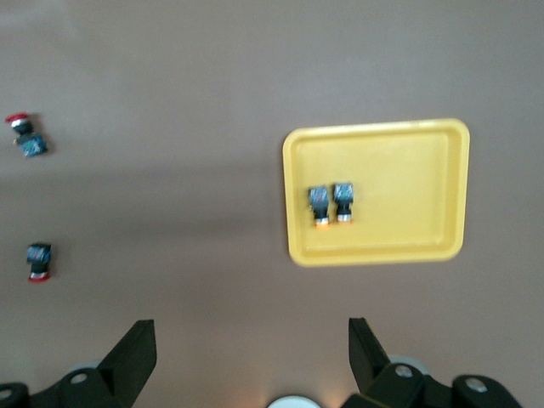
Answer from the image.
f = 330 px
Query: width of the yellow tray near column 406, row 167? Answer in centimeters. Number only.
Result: 33.6
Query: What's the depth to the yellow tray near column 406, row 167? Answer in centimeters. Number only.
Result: 62.6
